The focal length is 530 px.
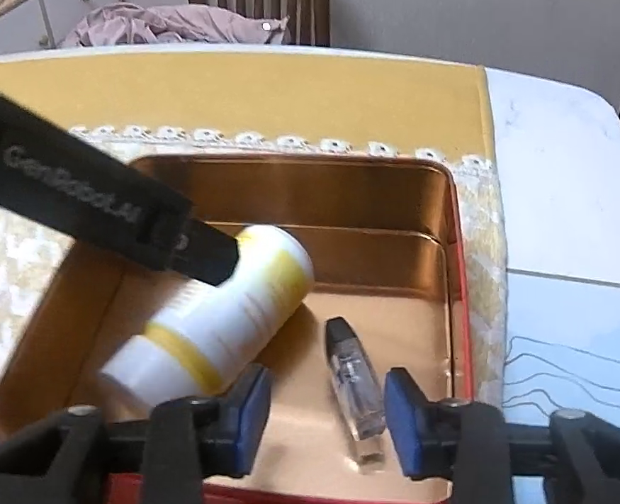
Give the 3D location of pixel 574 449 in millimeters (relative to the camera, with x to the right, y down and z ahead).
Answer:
(42, 32, 73)

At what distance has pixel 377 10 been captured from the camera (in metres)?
1.13

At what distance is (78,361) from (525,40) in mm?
1174

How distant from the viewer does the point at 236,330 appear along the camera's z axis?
218mm

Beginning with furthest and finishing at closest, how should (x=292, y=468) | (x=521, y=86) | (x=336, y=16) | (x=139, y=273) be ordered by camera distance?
(x=336, y=16)
(x=521, y=86)
(x=139, y=273)
(x=292, y=468)

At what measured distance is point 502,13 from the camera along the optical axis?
3.464ft

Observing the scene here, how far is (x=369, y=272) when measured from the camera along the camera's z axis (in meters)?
0.30

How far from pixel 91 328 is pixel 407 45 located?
1.11 m

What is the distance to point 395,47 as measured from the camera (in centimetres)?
118.1

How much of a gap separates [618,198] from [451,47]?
924 mm

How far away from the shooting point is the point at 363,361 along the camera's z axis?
0.670ft

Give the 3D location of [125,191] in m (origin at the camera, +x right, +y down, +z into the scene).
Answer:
(-0.040, -0.013, 0.110)

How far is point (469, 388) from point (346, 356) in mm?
53

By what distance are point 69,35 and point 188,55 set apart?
0.66 m

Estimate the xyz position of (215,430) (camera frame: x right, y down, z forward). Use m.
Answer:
(-0.018, 0.033, 0.093)

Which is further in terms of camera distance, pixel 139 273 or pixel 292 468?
pixel 139 273

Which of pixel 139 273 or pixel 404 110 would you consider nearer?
pixel 139 273

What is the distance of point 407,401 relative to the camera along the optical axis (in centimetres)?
10.5

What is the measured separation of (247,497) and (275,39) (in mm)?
880

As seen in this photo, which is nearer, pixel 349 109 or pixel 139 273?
pixel 139 273

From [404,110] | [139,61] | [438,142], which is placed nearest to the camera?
[438,142]

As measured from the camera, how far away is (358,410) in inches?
8.05

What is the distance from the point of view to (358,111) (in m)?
0.43
